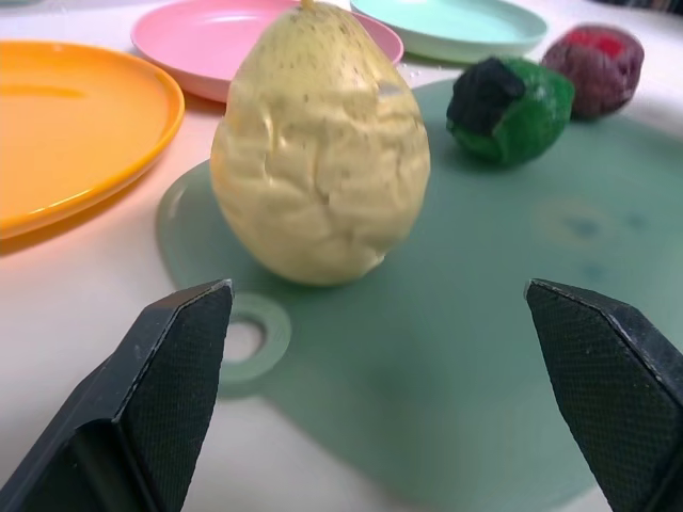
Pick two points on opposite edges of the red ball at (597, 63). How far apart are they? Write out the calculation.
Real size ≈ 6.0 cm
Opposite edges: (576, 28), (623, 106)
Apparent size = sqrt((623 - 576)^2 + (106 - 28)^2) = 91 px
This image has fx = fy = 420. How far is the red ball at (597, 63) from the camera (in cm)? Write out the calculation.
Distance from the camera = focal length * real size / apparent size = 420 * 6.0 / 91 = 27.7 cm
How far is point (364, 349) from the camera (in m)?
0.14
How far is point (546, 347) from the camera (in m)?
0.09
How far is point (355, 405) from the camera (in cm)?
12.8
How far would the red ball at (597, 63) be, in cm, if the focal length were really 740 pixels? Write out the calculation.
Distance from the camera = focal length * real size / apparent size = 740 * 6.0 / 91 = 48.8 cm
